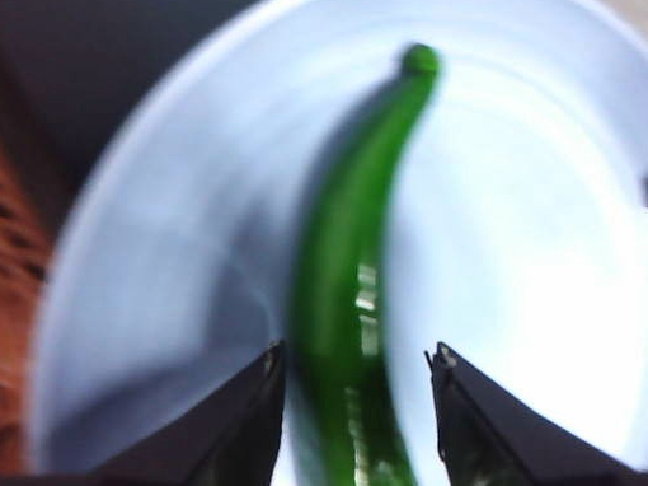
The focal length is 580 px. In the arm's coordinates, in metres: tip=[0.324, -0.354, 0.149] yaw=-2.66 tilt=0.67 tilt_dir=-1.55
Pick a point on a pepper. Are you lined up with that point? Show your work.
Pepper: at (364, 220)
Going straight down, the gripper lands at: (359, 362)
Offset right in the image ≈ 0.001 m
Offset up in the image ≈ 0.034 m
Image right, in the arm's axes = (cos(yaw), sin(yaw)) = (cos(-2.66), sin(-2.66)) = (-0.886, -0.463)
Image up, in the arm's axes = (-sin(yaw), cos(yaw)) = (0.463, -0.886)
Move = offset right × image right + offset up × image up = 0.001 × (-0.886, -0.463) + 0.034 × (0.463, -0.886) = (0.015, -0.031) m
Target = tip + move = (0.324, -0.354) + (0.015, -0.031) = (0.339, -0.385) m
Distance to move = √(0.015² + (-0.031)²) = 0.034 m
Lined up (within 0.02 m)? 0.034 ≥ 0.02, so no
